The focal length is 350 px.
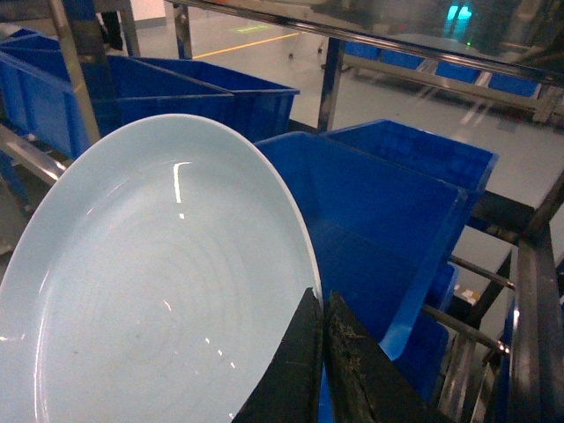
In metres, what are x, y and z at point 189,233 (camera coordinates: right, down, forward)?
(-0.043, 0.006, 0.151)

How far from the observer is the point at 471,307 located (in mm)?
1175

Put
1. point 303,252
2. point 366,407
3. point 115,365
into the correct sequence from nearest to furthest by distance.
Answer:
point 366,407 < point 303,252 < point 115,365

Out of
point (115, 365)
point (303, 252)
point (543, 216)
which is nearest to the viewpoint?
point (303, 252)

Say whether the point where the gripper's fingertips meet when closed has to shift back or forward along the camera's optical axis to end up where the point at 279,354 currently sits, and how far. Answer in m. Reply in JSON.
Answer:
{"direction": "back", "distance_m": 0.028}

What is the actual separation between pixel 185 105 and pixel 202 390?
754mm

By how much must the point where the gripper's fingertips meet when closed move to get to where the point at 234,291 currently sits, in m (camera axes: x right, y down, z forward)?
(-0.029, 0.004, 0.032)

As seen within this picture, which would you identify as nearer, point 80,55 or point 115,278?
point 115,278

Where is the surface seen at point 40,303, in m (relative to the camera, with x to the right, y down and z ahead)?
(-0.120, 0.041, 0.170)

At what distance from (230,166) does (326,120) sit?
1.06 m

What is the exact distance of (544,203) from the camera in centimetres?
87.1

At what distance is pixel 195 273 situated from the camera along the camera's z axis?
0.474 ft

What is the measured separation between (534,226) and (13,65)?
4.166ft

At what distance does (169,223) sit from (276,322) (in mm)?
70

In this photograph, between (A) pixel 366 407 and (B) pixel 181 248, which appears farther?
(B) pixel 181 248

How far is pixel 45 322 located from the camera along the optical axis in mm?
168

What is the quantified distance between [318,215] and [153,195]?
0.59 metres

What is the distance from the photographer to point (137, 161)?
0.535 feet

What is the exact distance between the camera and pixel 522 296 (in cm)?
66.4

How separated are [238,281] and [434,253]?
12.73 inches

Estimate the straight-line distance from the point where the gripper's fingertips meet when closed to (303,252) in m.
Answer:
0.02

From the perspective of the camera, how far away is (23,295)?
0.17 meters

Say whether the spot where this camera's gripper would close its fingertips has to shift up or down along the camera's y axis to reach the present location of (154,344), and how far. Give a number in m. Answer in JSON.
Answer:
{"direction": "down", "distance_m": 0.028}

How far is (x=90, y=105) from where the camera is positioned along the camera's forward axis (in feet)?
1.54

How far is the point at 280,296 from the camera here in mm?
121

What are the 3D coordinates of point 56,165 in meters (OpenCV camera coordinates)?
(-0.497, -0.116, 0.753)

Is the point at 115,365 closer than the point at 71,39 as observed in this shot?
Yes
